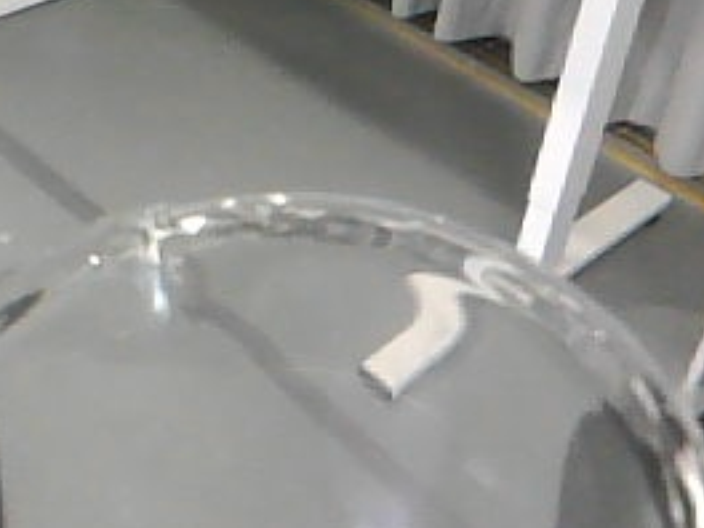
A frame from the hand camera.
Which of the spot at pixel 46,214 and the spot at pixel 390,25 is the camera farther from? -> the spot at pixel 390,25
Which of the spot at pixel 510,201 and the spot at pixel 286,516 is the camera farther from? -> the spot at pixel 510,201
Which of the spot at pixel 214,180 and the spot at pixel 252,238 is the camera farther from? -> the spot at pixel 214,180
How far is it from the spot at pixel 278,177 over to the spot at pixel 510,201? I need it in meters. -> 0.36 m
